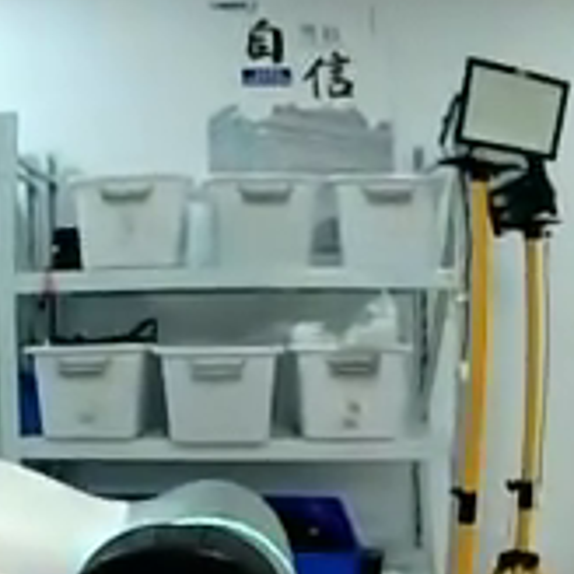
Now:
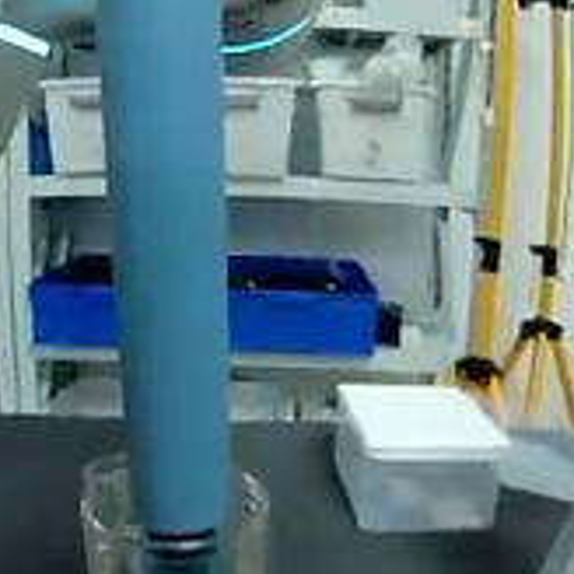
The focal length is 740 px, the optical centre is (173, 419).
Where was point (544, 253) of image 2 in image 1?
[520, 487]
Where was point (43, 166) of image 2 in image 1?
[32, 426]
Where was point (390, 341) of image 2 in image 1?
out of view
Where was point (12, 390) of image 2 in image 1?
out of view
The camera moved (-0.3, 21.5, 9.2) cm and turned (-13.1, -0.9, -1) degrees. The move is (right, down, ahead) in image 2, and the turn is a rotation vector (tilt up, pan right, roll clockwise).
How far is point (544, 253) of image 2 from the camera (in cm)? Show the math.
Match in image 1: (520, 487)
Lens distortion: too large to triangulate
Estimated depth ≈ 172.7 cm
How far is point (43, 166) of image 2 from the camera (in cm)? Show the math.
Match in image 1: (32, 426)
Lens distortion: too large to triangulate
Estimated depth ≈ 177.9 cm
